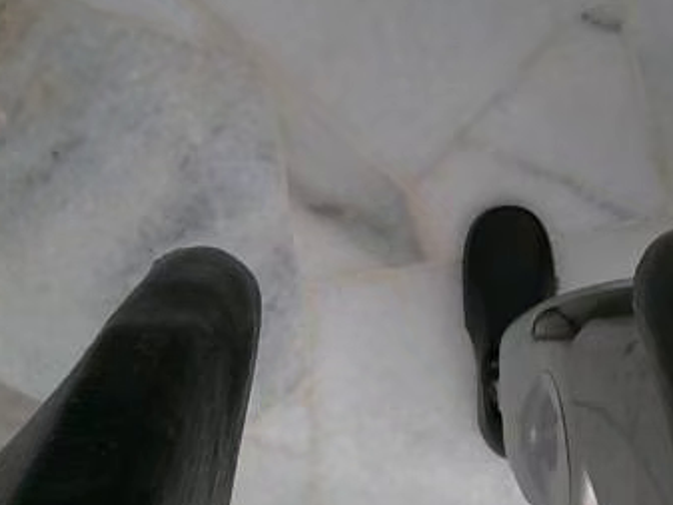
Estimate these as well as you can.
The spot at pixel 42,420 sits 69 millimeters from the camera.
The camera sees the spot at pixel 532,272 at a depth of 592 millimeters.
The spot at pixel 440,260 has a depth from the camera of 628 millimeters.
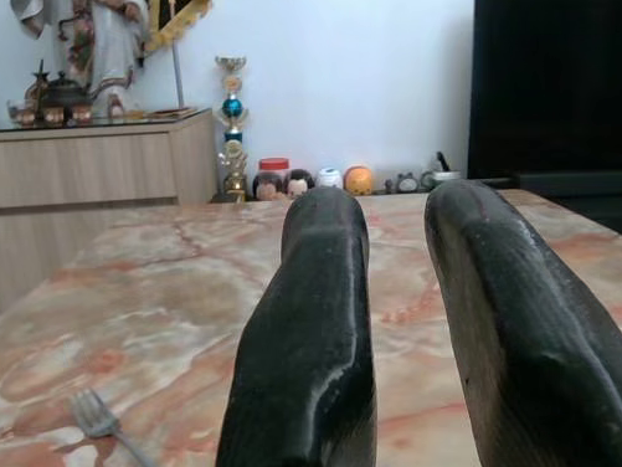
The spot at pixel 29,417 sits 408 millimeters from the camera.
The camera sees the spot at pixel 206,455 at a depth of 349 millimeters.
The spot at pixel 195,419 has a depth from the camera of 388 millimeters.
